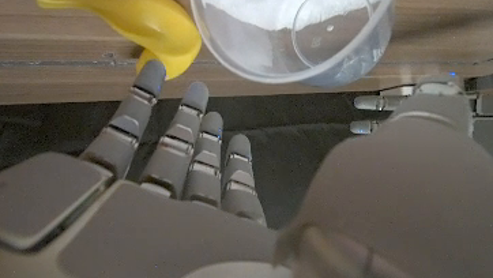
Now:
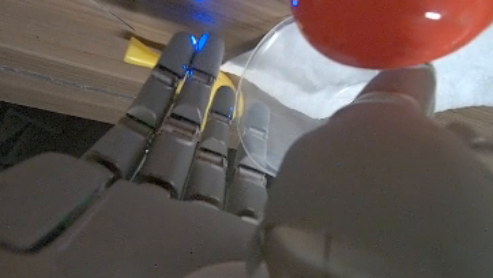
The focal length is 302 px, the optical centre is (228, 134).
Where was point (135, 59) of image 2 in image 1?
[50, 1]
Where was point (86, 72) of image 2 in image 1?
[25, 43]
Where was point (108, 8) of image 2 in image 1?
out of view
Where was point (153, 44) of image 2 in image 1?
out of view
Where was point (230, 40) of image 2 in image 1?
out of view
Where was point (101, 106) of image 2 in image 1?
[68, 83]
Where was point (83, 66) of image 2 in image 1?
[16, 35]
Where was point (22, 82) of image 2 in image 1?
out of view
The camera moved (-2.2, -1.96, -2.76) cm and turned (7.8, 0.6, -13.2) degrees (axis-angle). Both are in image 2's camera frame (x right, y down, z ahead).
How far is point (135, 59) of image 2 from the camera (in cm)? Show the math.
Match in image 1: (50, 1)
Lens distortion: small, but non-square pixels can throw off triangulation
Estimated depth ~ 20.0 cm
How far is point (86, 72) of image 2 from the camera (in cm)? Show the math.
Match in image 1: (25, 43)
Lens distortion: small, but non-square pixels can throw off triangulation
Estimated depth ~ 29.9 cm
